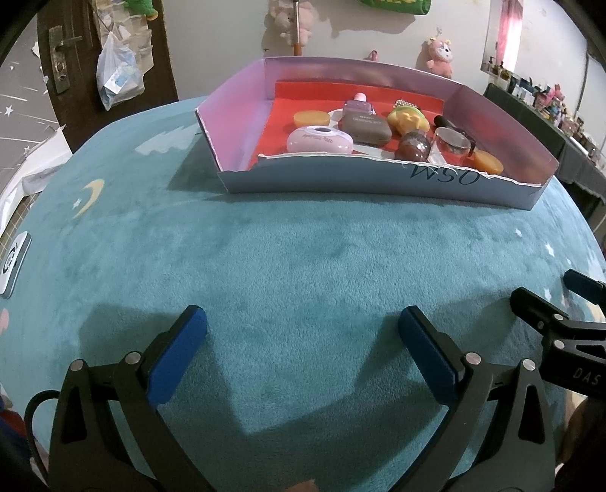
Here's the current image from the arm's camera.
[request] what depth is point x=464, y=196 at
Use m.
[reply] 0.155 meters.
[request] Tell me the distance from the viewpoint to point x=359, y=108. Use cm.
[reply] 22.8 centimeters.
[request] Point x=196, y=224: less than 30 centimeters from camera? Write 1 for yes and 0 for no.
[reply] 1
